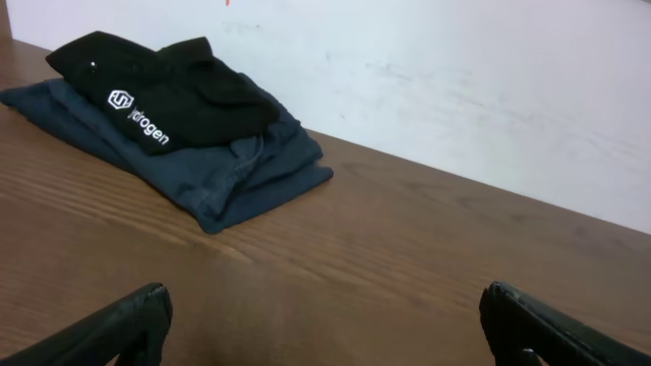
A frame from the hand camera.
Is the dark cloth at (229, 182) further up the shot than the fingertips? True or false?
true
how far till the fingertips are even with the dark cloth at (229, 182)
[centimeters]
21.9cm
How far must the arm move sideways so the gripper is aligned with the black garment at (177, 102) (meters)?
0.164m to the left
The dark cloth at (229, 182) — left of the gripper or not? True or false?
true
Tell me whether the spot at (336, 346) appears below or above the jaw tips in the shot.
below
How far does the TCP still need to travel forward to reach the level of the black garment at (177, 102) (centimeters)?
28.9cm
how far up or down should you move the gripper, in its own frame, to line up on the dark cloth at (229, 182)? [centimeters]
6.9cm down
